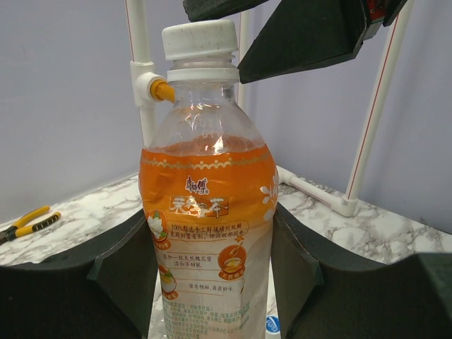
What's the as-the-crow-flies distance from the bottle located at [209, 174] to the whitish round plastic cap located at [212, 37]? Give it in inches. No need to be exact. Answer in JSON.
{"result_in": 2}
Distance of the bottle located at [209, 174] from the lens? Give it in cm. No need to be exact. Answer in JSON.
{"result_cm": 10}
